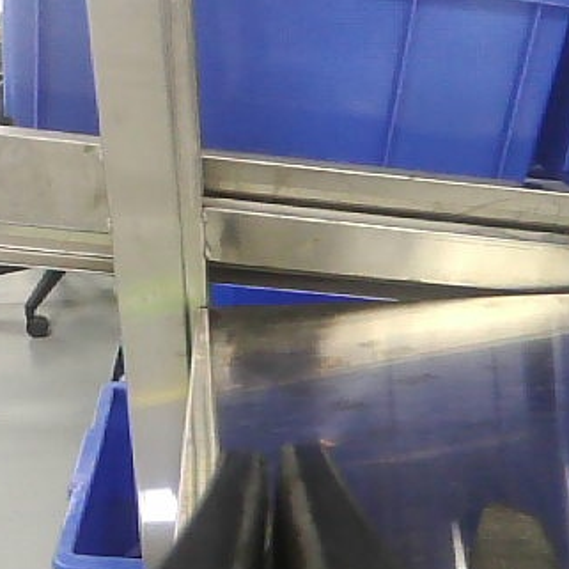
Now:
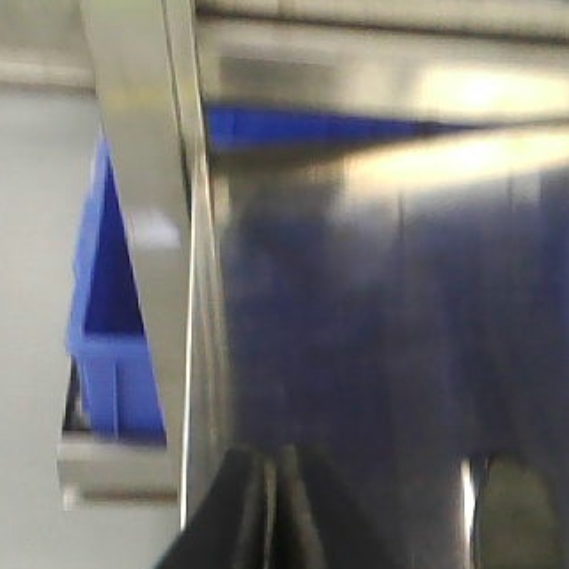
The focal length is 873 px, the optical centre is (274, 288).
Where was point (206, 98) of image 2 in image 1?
[210, 263]
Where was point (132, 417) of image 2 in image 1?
out of view
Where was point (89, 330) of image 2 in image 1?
[79, 551]
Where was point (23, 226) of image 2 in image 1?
[17, 512]
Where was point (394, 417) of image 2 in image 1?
[386, 482]
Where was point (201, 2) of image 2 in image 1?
[207, 184]
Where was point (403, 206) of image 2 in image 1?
[390, 342]
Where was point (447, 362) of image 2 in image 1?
[437, 444]
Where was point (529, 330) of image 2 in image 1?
[515, 422]
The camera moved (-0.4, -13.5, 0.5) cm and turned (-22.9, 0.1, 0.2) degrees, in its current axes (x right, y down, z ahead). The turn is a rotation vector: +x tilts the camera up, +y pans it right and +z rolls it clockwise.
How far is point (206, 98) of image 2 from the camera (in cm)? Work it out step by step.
Same point in image 1: (210, 263)
Lens distortion: small
Corrected for the turn = (210, 263) rotated by (22.9, -0.1, -0.2) degrees = (201, -110)
Shift in y = -110 - 98 = -208 px
Pixels from centre = -110 - 288 = -398 px
Depth = (focal length * move down - pixels from centre * move ahead) / shift = (873 * (-13.5) - (-398) * 0.5) / (-208) = (-11785.5 - (-199)) / (-208) = -11586.5 / (-208) = 55.7 cm
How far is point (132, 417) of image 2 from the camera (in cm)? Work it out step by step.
Same point in image 1: out of view, so can't triangulate
Depth by eye ≈ 91.2 cm
